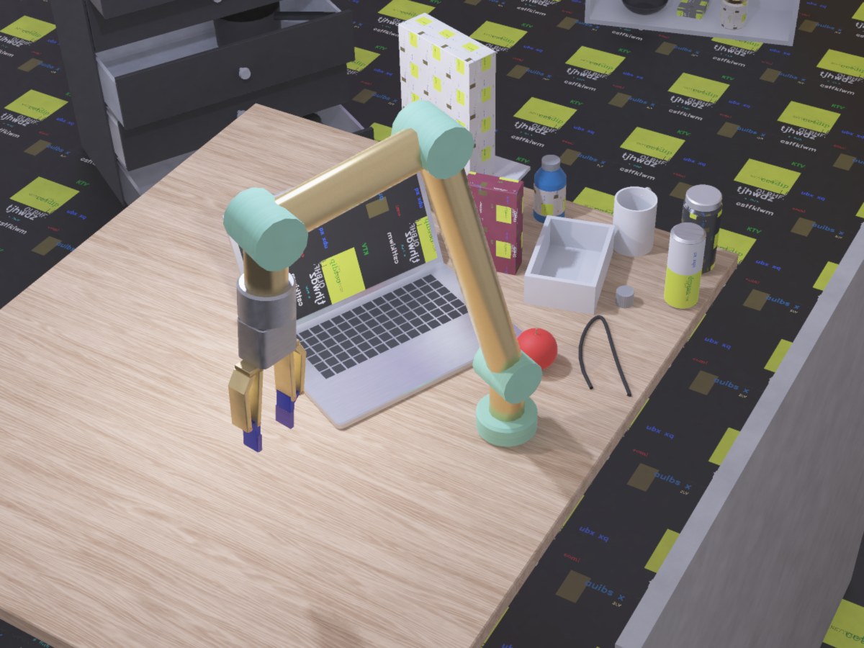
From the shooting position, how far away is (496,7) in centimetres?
431.8

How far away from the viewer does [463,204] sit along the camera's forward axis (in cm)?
168.7

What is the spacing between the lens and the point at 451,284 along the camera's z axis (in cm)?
225.5

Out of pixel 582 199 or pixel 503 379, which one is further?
pixel 582 199

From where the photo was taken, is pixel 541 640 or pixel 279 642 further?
pixel 541 640

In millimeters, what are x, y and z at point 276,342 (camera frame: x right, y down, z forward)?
(-178, 21, 1632)

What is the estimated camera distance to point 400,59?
7.461 feet

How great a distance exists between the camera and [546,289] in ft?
7.23

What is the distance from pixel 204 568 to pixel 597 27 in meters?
2.76

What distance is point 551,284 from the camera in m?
2.19

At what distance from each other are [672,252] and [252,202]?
2.699ft

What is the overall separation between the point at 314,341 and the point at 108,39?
4.709ft

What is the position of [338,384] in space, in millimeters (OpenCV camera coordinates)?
(-136, 88, 2086)

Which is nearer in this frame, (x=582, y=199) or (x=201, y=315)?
(x=201, y=315)

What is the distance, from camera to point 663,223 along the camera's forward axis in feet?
11.41

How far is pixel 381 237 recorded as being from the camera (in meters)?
2.23

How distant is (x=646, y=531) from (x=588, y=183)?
1.15 meters
